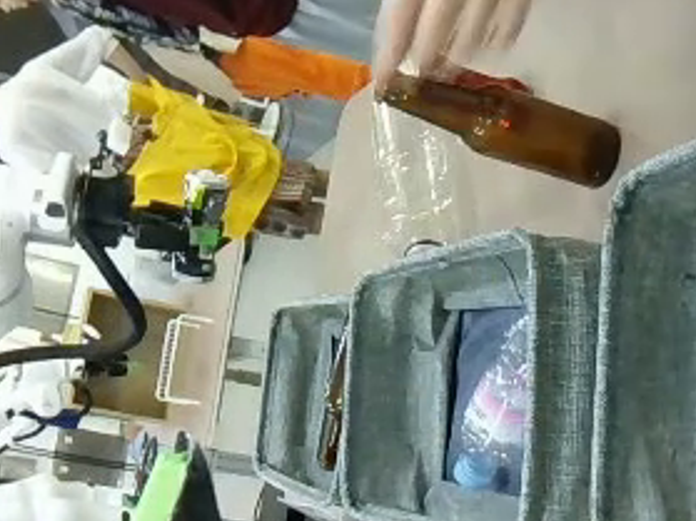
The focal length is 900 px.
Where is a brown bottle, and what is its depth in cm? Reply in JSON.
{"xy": [517, 128], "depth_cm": 66.3}
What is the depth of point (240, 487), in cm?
303.1
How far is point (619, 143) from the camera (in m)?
0.687
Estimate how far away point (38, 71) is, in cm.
264.7
